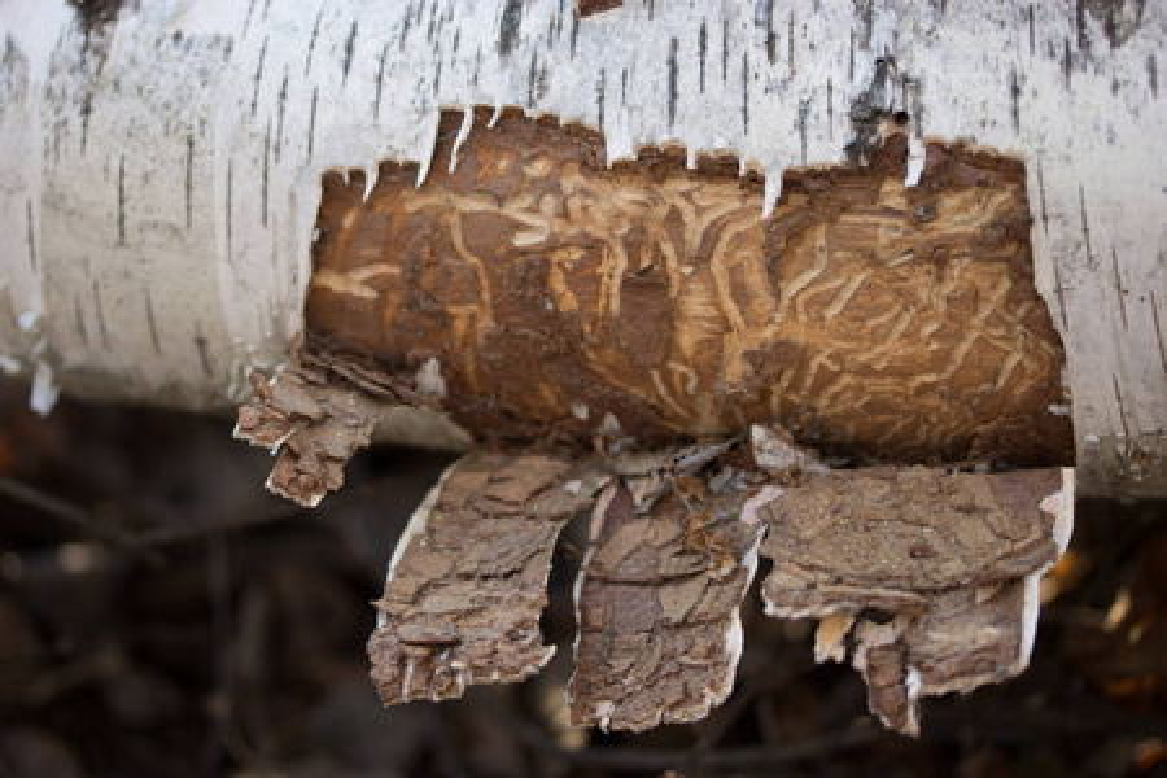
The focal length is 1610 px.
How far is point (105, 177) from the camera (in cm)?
63.3
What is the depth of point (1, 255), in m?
0.663
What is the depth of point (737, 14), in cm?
57.6
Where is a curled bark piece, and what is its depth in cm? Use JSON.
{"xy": [919, 574], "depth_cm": 55.3}
